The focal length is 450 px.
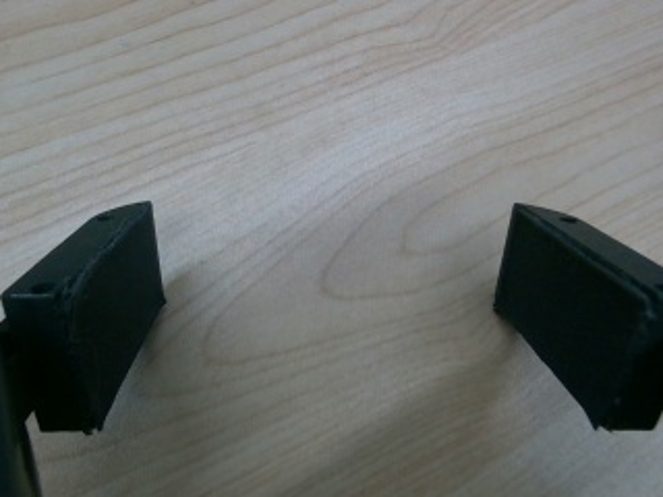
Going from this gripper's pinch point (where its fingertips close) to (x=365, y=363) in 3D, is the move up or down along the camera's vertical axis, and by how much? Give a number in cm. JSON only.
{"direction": "down", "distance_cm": 2.9}

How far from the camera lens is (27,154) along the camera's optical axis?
0.369 feet

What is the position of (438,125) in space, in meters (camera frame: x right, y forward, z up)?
(0.029, 0.124, 0.033)

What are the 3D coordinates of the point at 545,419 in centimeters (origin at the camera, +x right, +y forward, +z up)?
(4.4, 9.5, -3.5)

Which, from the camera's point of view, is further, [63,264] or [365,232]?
[365,232]

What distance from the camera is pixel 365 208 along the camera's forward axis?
112 mm

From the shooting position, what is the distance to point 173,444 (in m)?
0.09

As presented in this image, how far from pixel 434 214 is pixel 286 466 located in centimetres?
6.6

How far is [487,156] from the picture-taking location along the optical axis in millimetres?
121

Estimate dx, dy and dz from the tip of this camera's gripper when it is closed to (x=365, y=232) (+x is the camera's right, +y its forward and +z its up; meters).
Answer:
(0.010, 0.002, -0.001)

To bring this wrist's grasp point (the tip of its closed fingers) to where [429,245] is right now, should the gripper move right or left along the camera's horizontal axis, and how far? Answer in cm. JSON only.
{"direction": "right", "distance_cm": 2.6}

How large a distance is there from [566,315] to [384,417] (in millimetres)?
40

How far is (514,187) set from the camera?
11.7cm

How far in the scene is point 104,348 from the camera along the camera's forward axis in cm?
6.8

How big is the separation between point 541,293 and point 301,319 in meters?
0.05

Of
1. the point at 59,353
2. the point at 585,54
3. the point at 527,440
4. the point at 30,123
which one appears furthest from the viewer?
the point at 585,54

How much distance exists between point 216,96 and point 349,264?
6.1 centimetres

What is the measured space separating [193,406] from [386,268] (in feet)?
0.17

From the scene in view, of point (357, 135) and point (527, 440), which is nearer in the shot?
point (527, 440)

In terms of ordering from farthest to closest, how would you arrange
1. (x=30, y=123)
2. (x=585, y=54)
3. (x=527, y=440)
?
1. (x=585, y=54)
2. (x=30, y=123)
3. (x=527, y=440)

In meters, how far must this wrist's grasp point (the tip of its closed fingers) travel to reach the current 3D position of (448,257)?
0.03

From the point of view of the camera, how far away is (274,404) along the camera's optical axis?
0.09 metres

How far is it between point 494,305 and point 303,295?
43 millimetres

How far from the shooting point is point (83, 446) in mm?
86

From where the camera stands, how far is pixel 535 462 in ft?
0.30

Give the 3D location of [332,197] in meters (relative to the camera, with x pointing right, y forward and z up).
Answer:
(0.000, 0.113, 0.013)
